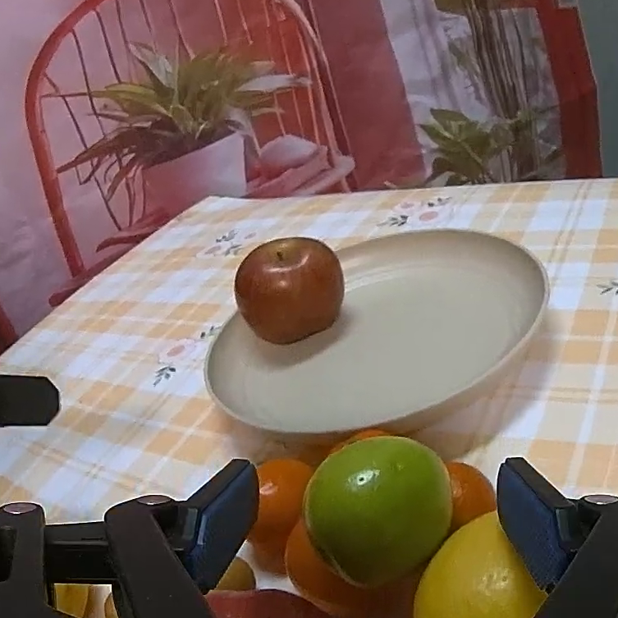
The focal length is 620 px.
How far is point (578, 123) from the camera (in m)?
1.02
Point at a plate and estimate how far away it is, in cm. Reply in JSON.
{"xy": [438, 310], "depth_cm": 36.2}
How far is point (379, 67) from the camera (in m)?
0.84
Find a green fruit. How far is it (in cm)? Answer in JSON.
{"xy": [379, 499], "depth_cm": 12.7}
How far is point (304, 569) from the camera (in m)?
0.20
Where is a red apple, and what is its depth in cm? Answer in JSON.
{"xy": [288, 281], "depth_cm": 35.0}
